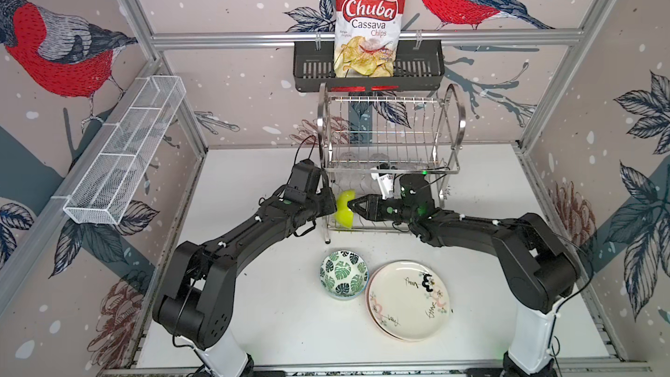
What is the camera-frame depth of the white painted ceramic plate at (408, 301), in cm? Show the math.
Real size ≈ 20.9 cm
Edges: (366, 301), (450, 301)
Apparent size = 450 − 366 = 84 px
Focal length ≈ 340 px
Depth = focal length × real size / apparent size = 340 × 20.9 / 84 = 84.6 cm
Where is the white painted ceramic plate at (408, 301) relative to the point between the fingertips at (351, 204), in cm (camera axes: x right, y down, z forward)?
14.2, 23.6, -6.8
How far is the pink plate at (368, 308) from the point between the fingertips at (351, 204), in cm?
26.4
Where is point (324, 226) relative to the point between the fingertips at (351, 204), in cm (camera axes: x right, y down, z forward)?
-7.1, 6.1, 1.6
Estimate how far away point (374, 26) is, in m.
0.858
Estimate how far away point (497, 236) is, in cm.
54.2
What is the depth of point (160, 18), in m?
0.922
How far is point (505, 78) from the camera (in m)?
1.081
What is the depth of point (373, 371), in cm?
77.8
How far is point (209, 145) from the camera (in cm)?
126.9
